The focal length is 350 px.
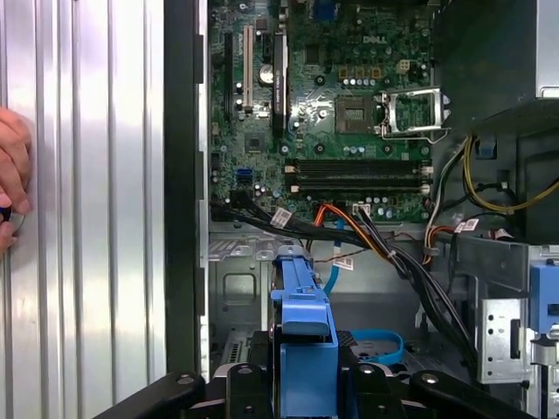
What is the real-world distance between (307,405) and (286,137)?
29.8 centimetres

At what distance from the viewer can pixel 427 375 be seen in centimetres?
11.0

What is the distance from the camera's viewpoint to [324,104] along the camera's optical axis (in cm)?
38.2

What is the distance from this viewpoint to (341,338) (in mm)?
148

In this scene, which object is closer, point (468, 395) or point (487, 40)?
point (468, 395)

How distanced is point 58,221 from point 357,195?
338 millimetres

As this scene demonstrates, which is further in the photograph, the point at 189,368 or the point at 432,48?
the point at 432,48

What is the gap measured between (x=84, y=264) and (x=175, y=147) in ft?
0.836

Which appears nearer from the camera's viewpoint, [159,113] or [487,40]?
[487,40]

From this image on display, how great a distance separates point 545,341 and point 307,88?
12.18 inches

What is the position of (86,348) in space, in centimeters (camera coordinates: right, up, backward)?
(-22.0, -15.6, -39.5)

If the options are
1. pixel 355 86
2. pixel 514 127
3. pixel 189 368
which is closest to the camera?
pixel 189 368

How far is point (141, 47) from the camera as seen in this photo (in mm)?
394

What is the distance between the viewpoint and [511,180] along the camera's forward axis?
1.311 ft

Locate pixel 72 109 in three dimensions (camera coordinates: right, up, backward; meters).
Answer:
(-0.233, 0.119, -0.391)

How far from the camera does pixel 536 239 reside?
369mm

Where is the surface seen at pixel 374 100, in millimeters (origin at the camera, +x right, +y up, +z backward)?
(107, 124, -382)

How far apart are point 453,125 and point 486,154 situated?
0.079 meters

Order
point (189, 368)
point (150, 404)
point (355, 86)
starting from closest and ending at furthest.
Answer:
point (150, 404) < point (189, 368) < point (355, 86)

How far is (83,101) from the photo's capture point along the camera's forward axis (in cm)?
39.2

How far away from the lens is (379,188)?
37.5cm

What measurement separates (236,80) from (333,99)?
0.108m

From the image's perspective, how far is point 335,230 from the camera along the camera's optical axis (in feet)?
1.091
